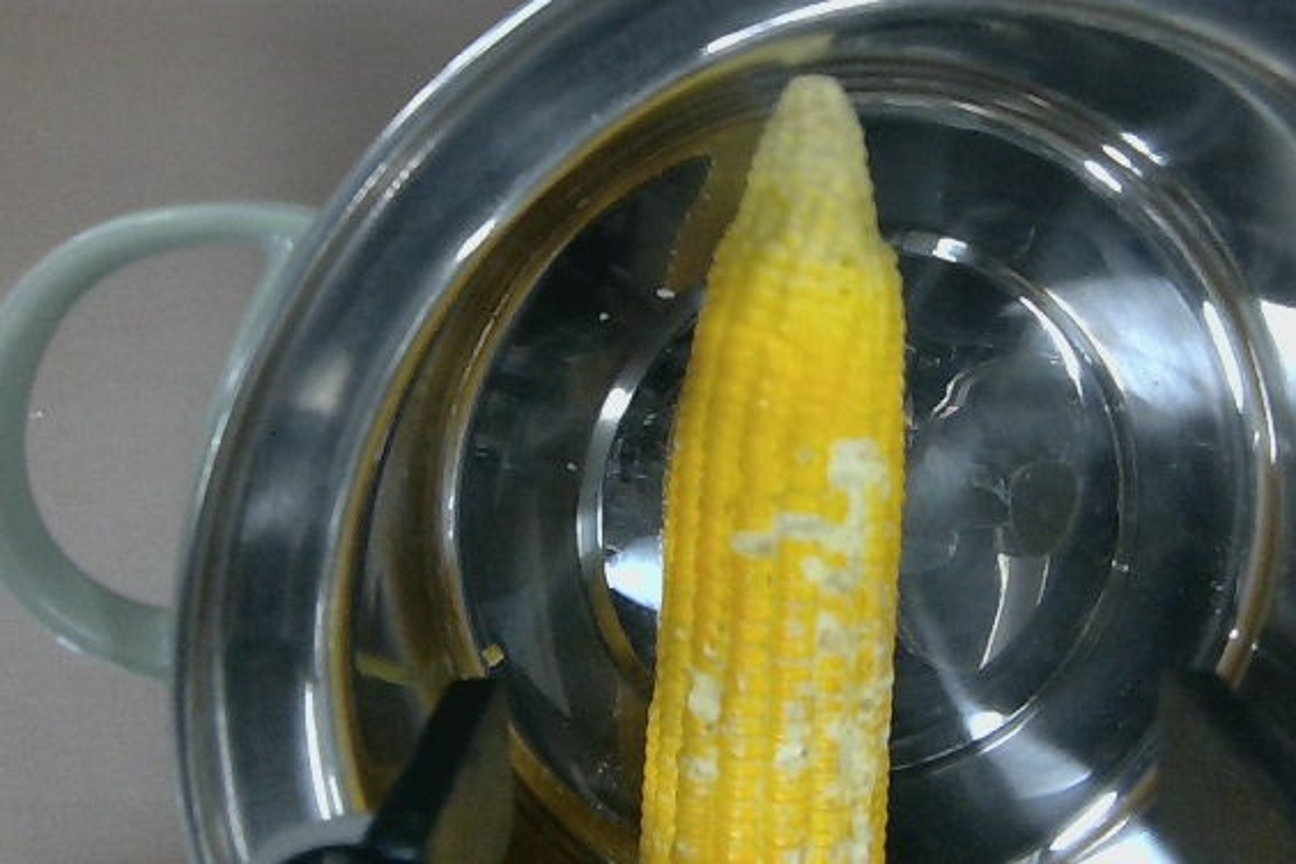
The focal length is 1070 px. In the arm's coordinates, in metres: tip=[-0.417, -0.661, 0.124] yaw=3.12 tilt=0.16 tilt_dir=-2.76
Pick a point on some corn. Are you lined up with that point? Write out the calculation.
Corn: pixel (768, 715)
Spot straight below the gripper: (787, 629)
Error right in the image ≈ -0.004 m
Error up in the image ≈ -0.015 m
Image right, in the arm's axes = (cos(yaw), sin(yaw)) = (cos(3.12), sin(3.12)) = (-1.000, 0.022)
Image up, in the arm's axes = (-sin(yaw), cos(yaw)) = (-0.022, -1.000)
Move = error right × image right + error up × image up = -0.004 × (-1.000, 0.022) + (-0.015) × (-0.022, -1.000) = (0.004, 0.015) m
New position = tip + move = (-0.417, -0.661) + (0.004, 0.015) = (-0.413, -0.646) m
Length of the move = √(0.004² + 0.015²) = 0.016 m
Lined up (within 0.02 m)? 0.016 < 0.02, so yes
